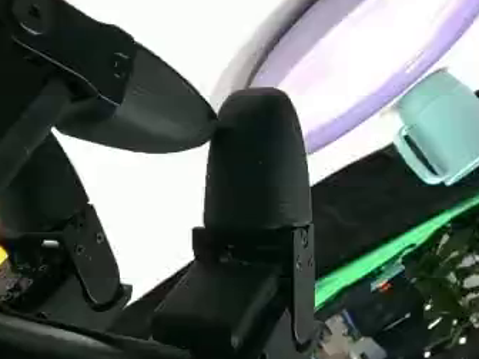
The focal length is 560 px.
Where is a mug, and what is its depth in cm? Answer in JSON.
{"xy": [439, 133], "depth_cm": 52.7}
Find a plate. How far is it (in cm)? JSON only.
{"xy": [389, 27], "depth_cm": 35.0}
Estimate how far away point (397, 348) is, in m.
4.401
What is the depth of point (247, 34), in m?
0.266
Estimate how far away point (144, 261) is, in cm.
50.0
